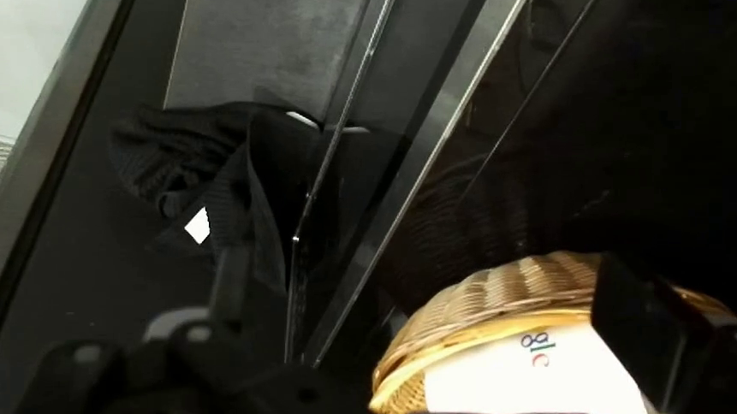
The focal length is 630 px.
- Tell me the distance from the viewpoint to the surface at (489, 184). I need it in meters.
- Around 0.36 m.
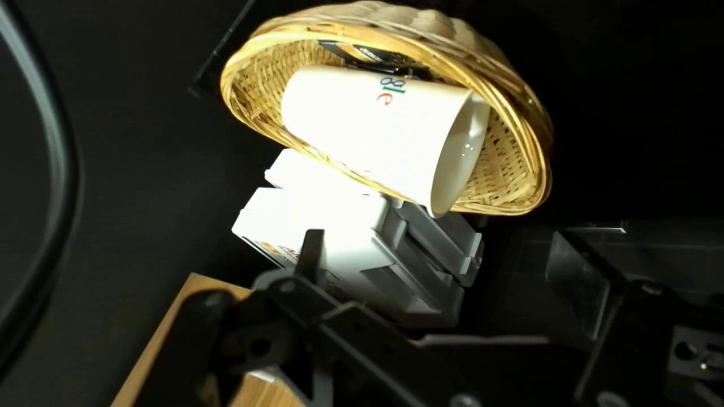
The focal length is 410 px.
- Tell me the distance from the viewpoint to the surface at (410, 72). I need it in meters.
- Around 0.30 m.
